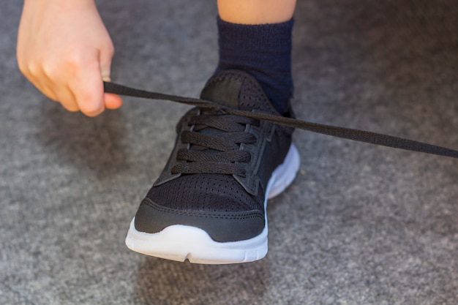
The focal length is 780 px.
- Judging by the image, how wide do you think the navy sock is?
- My estimate is 64 millimeters.
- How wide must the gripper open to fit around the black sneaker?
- Probably around 69 millimeters.
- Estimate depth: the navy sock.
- It's roughly 543 millimeters from the lens.
